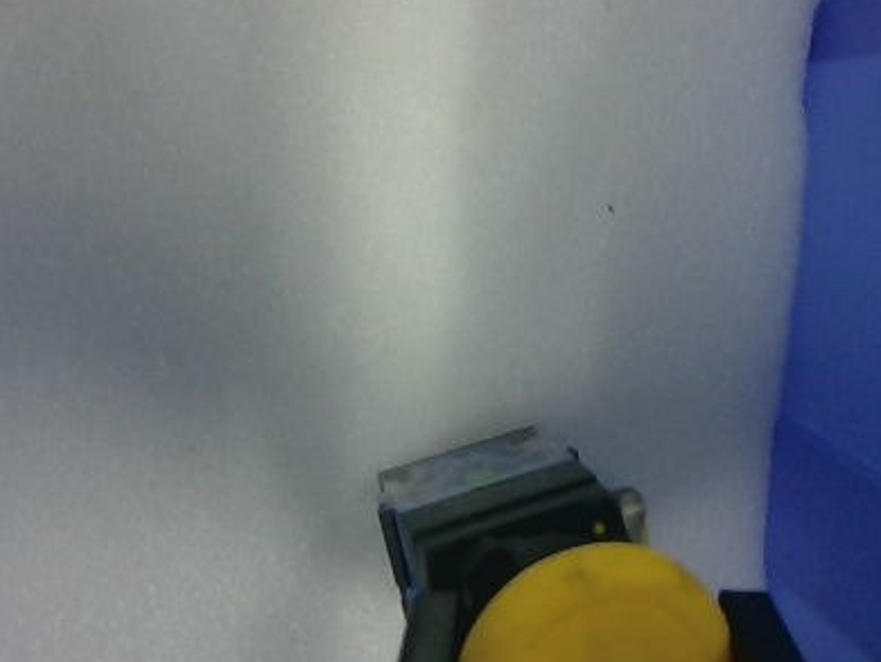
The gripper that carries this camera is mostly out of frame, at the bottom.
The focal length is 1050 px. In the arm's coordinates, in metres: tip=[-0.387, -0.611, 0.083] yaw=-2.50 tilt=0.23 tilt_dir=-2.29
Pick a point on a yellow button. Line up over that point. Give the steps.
Yellow button: pixel (599, 658)
Spot straight below the gripper: (587, 654)
Gap right in the image ≈ -0.007 m
Gap up in the image ≈ 0.011 m
Image right, in the arm's axes = (cos(yaw), sin(yaw)) = (cos(-2.50), sin(-2.50)) = (-0.801, -0.598)
Image up, in the arm's axes = (-sin(yaw), cos(yaw)) = (0.598, -0.801)
Move = gap right * image right + gap up * image up = -0.007 * (-0.801, -0.598) + 0.011 * (0.598, -0.801) = (0.012, -0.005) m
Target = tip + move = (-0.387, -0.611) + (0.012, -0.005) = (-0.375, -0.616) m
Length of the move = sqrt(0.012^2 + (-0.005)^2) = 0.013 m
Lined up already (within 0.02 m)? 0.013 < 0.02, so yes
